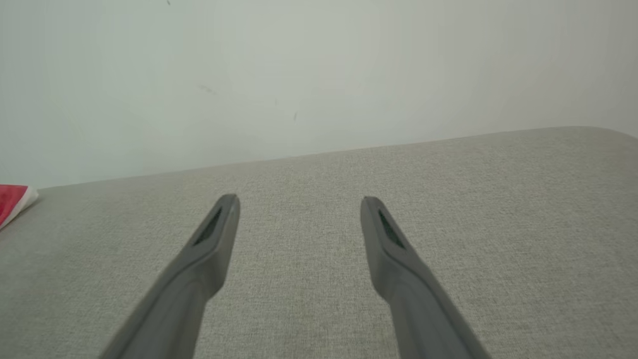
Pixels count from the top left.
> Is the point at (469, 276) at less than 19 inches from the camera? Yes or no?
yes
> Work out which of the point at (78, 16) and the point at (323, 324) is closer to the camera.
the point at (323, 324)
> Does the point at (472, 282) or the point at (361, 76) sit farther from the camera?
the point at (361, 76)
> Distance from camera to the point at (312, 331) minus distance to the point at (187, 289): what is it (inches)? Round it. Spell it out.
five inches
